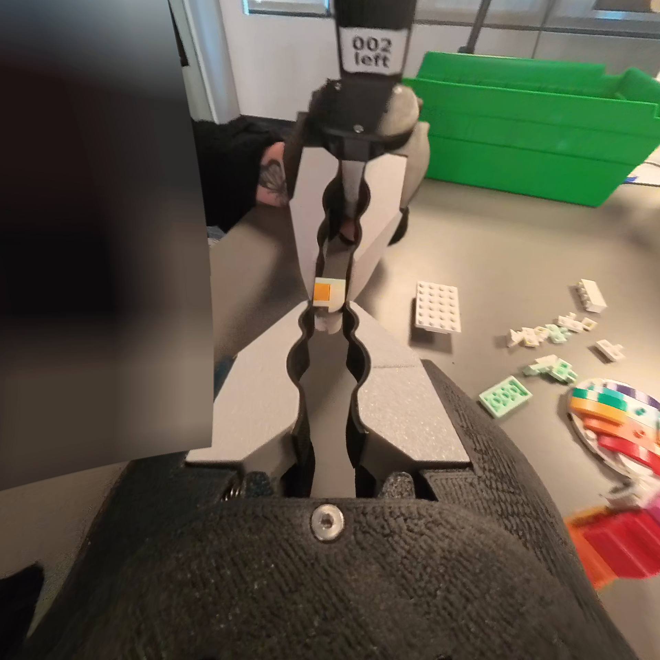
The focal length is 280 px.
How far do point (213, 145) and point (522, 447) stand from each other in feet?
1.252

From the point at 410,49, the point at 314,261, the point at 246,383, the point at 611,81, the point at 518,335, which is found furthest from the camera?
the point at 410,49

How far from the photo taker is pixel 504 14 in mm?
1870

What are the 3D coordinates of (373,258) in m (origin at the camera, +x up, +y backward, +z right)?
(0.042, -0.162, 0.026)

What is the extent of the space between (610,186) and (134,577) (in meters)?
0.493

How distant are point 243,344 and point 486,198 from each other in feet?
1.151

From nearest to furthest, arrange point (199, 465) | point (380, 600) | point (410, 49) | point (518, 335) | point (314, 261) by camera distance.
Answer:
1. point (380, 600)
2. point (199, 465)
3. point (314, 261)
4. point (518, 335)
5. point (410, 49)

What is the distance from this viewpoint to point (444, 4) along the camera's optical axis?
1930 millimetres

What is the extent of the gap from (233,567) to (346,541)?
1.9 cm

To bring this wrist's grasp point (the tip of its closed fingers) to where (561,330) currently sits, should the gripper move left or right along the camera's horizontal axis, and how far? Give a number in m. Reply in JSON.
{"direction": "right", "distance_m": 0.180}

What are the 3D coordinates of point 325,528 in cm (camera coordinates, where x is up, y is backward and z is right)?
(-3.9, -5.4, -0.1)

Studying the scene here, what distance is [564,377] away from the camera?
188mm

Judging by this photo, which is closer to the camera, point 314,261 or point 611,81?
point 314,261

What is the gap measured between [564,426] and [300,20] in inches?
128.16

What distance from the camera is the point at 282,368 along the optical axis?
0.300ft

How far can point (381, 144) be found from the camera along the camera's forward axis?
0.179 m

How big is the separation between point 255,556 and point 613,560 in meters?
0.153

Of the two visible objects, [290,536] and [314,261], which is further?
[314,261]

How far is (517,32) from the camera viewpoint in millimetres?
1907

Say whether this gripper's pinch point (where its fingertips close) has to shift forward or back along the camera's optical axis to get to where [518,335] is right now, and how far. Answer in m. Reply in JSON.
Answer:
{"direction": "forward", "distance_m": 0.053}

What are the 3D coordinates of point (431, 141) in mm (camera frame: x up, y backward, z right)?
(235, -346, 126)

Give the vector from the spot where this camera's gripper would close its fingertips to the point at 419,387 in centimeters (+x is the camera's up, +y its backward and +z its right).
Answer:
(-3.1, 7.0, 2.7)

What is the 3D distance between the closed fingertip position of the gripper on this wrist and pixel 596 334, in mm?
222

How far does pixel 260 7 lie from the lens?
2.240 meters

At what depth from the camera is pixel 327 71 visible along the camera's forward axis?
7.747 feet

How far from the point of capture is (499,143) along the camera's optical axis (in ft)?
1.061

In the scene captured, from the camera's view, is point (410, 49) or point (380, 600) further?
point (410, 49)
